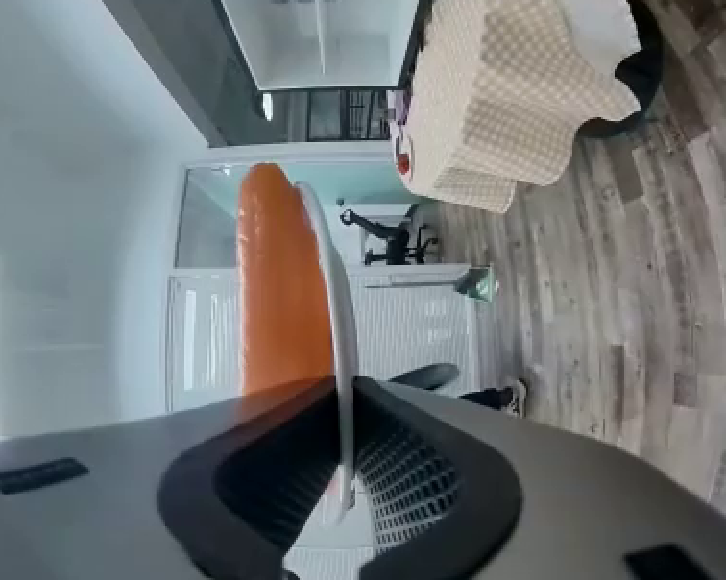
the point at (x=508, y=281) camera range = 145.6 cm
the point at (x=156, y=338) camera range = 176.6 cm
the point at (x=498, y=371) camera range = 157.7 cm
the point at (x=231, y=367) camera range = 185.7 cm
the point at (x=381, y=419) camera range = 10.0 cm
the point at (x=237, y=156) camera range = 189.9 cm
